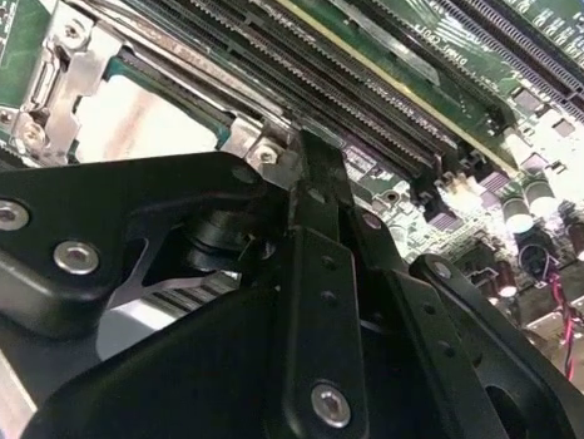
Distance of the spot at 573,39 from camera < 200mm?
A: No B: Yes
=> B: Yes
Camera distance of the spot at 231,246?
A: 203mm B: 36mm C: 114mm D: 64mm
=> C: 114mm
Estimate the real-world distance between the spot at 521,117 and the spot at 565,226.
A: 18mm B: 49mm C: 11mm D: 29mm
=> B: 49mm
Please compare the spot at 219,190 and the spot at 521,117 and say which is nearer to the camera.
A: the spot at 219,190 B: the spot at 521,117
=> A: the spot at 219,190
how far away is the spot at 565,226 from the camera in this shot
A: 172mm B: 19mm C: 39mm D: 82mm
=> A: 172mm
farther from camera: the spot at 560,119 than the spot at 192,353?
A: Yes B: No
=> A: Yes
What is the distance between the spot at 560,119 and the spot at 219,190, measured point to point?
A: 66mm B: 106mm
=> B: 106mm
